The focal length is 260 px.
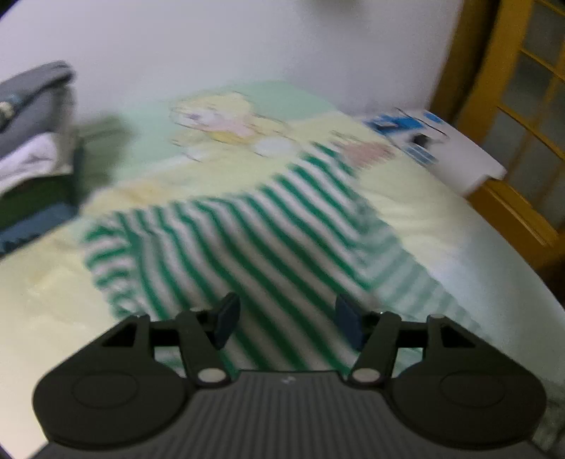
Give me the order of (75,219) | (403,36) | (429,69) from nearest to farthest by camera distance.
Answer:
(75,219) → (403,36) → (429,69)

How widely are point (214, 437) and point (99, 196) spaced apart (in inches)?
12.69

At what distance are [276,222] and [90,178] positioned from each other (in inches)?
10.91

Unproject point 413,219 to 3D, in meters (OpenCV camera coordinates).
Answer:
(0.141, -0.019, 0.281)

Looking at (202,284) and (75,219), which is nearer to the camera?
(202,284)

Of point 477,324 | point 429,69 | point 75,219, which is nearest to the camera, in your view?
point 477,324

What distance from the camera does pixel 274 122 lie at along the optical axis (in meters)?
0.396

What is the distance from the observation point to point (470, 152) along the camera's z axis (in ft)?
2.459

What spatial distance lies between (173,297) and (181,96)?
43.9 cm

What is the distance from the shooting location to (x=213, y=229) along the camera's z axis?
20.3 cm

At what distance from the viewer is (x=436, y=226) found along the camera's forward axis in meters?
0.277

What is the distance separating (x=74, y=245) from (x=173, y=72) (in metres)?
0.373

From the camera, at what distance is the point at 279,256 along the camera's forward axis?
193mm

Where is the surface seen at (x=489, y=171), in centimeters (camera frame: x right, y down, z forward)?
(67.1, -21.9, 68.9)

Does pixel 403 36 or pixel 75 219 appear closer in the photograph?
pixel 75 219

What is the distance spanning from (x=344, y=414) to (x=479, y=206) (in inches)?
60.34

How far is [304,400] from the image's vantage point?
5.0 cm

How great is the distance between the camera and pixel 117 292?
163 mm

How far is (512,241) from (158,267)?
1.588 meters

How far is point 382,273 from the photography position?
0.197m

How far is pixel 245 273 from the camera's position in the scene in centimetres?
18.2

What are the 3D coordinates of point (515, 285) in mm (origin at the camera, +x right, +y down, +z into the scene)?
(273, 61, 231)

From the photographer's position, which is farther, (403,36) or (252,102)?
(403,36)
